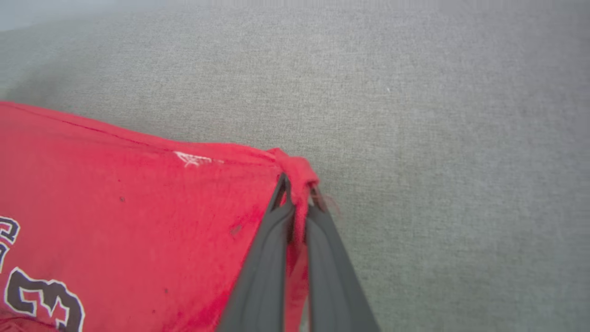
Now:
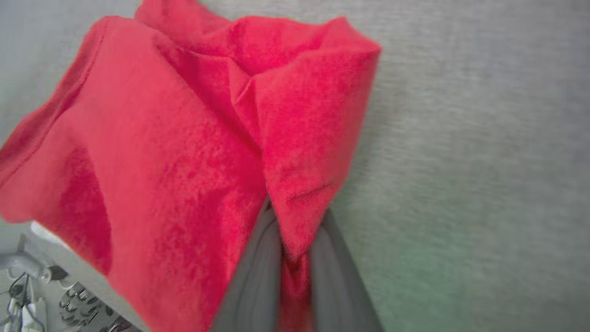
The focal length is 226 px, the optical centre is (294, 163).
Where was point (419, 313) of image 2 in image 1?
out of view
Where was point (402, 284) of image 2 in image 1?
out of view
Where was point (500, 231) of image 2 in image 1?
out of view
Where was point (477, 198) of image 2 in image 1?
out of view
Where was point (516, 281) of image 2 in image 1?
out of view
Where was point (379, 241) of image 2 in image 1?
out of view
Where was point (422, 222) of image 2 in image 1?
out of view
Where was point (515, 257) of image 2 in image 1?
out of view
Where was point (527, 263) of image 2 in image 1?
out of view
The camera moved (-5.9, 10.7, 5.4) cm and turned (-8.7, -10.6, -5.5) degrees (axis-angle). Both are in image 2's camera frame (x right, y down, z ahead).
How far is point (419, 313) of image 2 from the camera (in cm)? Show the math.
In image 1: out of view, so can't triangulate
Estimated depth ≈ 10.0 cm
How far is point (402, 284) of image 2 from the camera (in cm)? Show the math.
In image 1: out of view, so can't triangulate
Estimated depth ≈ 10.3 cm
